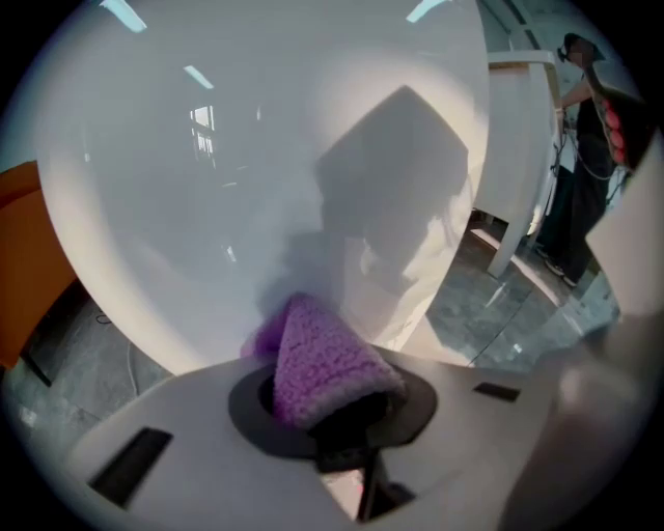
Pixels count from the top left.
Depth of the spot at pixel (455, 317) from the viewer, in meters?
0.315 m from the camera.
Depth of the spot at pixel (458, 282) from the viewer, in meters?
0.403 m from the camera.
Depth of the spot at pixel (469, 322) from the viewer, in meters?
0.297 m from the camera.
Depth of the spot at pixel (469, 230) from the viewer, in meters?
0.780 m from the camera.
